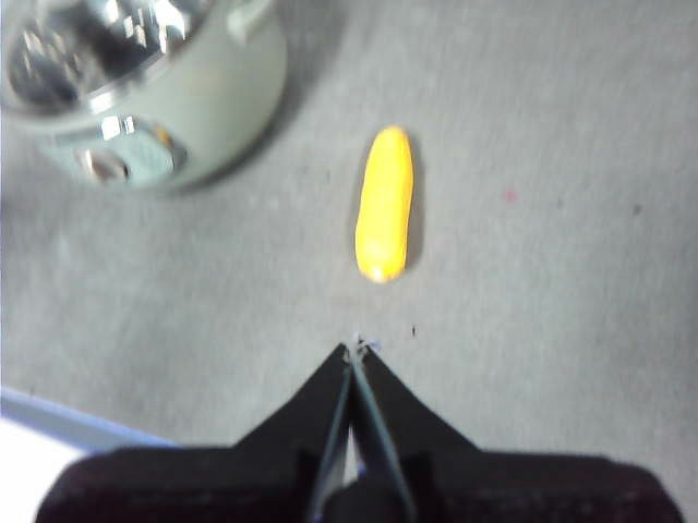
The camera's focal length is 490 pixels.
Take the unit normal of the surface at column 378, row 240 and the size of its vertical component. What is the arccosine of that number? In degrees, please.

7°

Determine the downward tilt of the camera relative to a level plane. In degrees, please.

64°

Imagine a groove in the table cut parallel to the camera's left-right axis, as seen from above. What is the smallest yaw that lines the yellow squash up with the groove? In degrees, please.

83°

